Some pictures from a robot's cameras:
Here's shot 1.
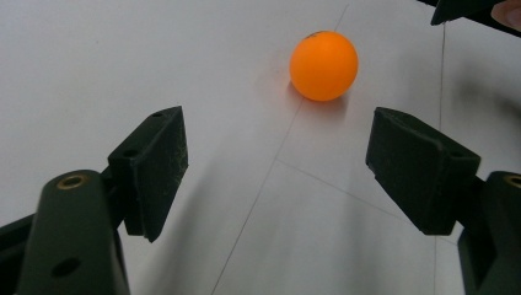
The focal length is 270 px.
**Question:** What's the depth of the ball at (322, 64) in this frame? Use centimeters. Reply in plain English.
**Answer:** The ball at (322, 64) sits about 14.5 cm away.

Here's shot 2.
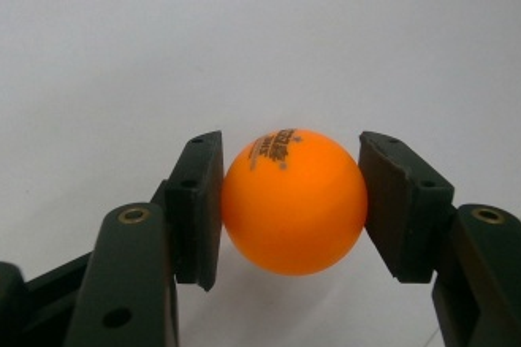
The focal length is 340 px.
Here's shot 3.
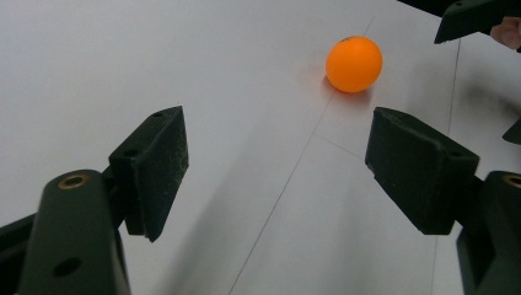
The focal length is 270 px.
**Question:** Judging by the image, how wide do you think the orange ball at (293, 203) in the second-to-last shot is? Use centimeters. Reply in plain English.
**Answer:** roughly 3.5 cm

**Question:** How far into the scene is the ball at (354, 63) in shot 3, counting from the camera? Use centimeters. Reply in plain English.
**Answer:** 18.4 cm, roughly.

